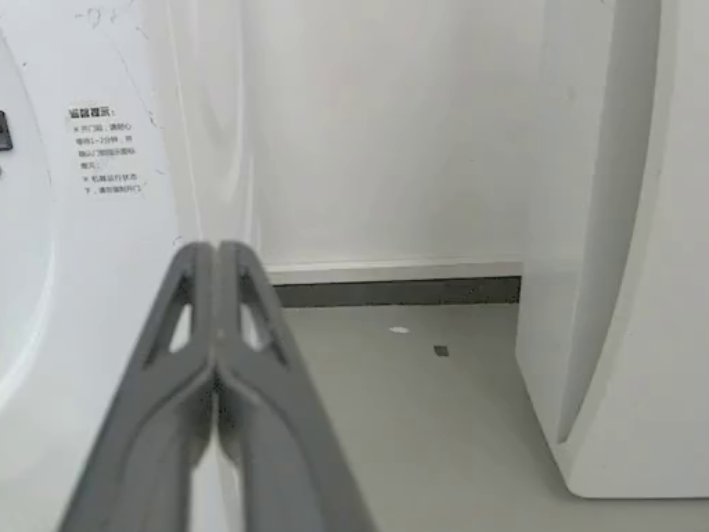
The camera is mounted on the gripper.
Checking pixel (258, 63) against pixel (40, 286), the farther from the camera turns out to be pixel (258, 63).
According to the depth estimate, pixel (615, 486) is 71.2 centimetres from the camera.
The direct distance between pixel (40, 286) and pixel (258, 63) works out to 51.6 centimetres.
